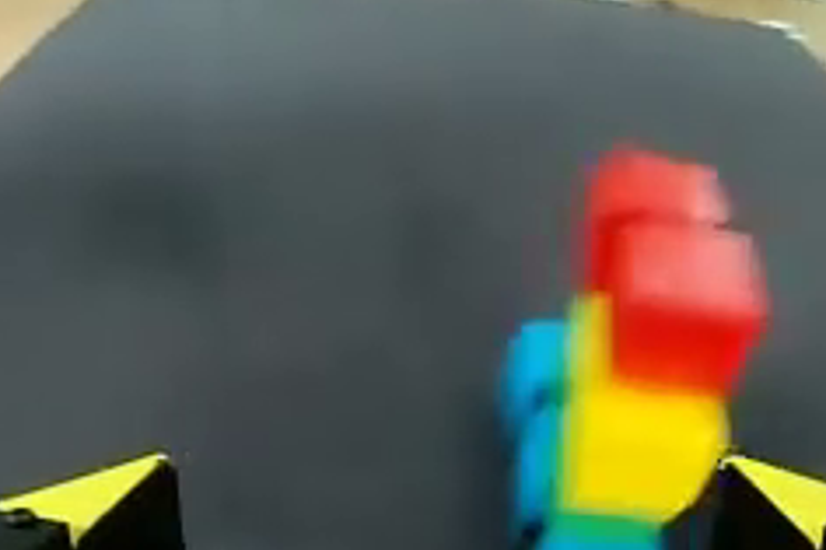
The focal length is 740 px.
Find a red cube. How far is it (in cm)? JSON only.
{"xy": [687, 306], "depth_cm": 15.1}
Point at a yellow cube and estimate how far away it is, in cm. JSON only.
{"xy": [642, 446], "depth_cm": 16.1}
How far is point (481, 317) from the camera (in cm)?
31.3
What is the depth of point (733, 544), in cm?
9.6
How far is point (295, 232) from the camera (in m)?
0.34
